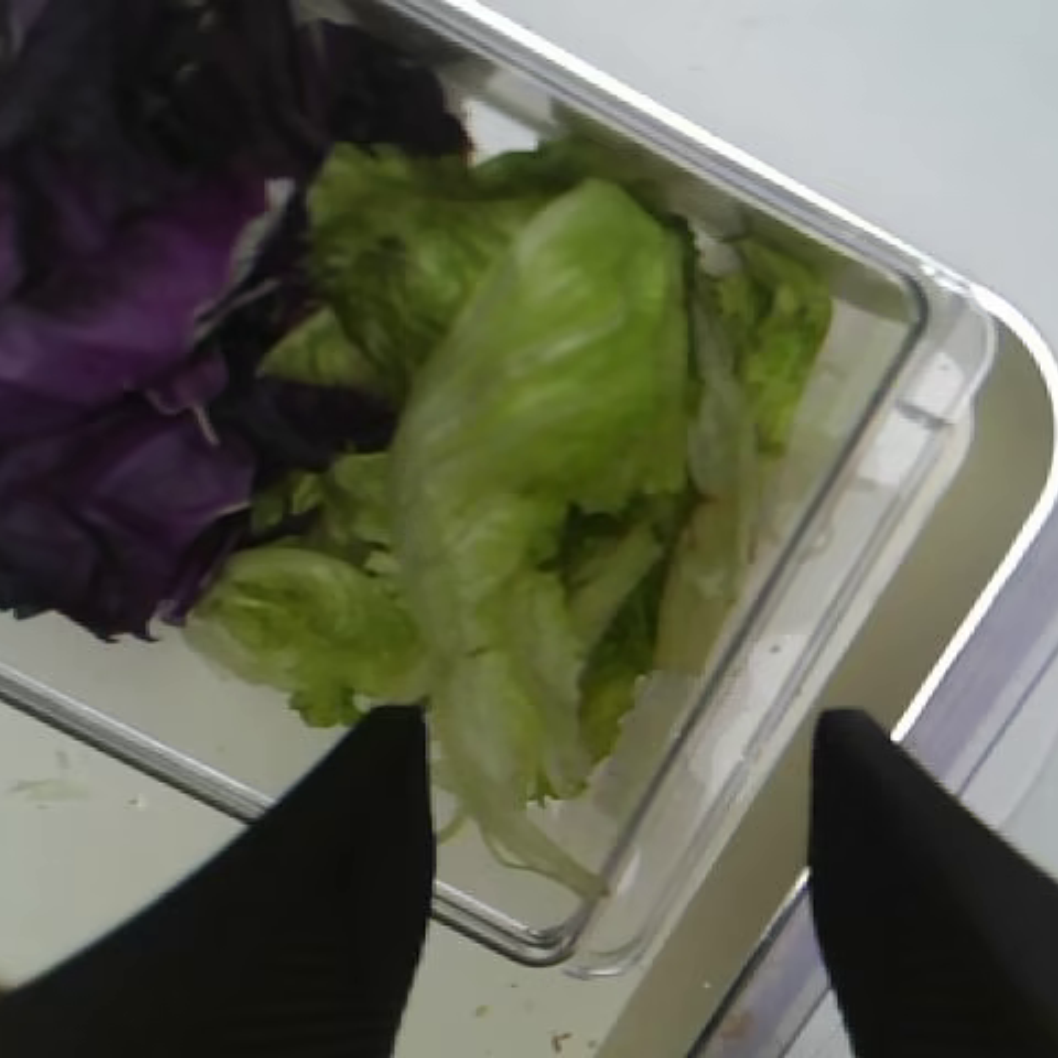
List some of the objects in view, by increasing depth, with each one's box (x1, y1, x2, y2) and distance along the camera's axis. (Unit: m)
green lettuce leaf: [388, 181, 688, 893], 0.163 m
green lettuce leaf: [309, 145, 549, 403], 0.187 m
green lettuce leaf: [652, 276, 763, 677], 0.188 m
green lettuce leaf: [560, 496, 683, 650], 0.193 m
green lettuce leaf: [320, 452, 390, 551], 0.194 m
green lettuce leaf: [716, 240, 833, 454], 0.195 m
green lettuce leaf: [260, 309, 386, 395], 0.199 m
green lettuce leaf: [187, 544, 428, 725], 0.200 m
green lettuce leaf: [580, 555, 666, 760], 0.208 m
green lettuce leaf: [251, 472, 322, 536], 0.209 m

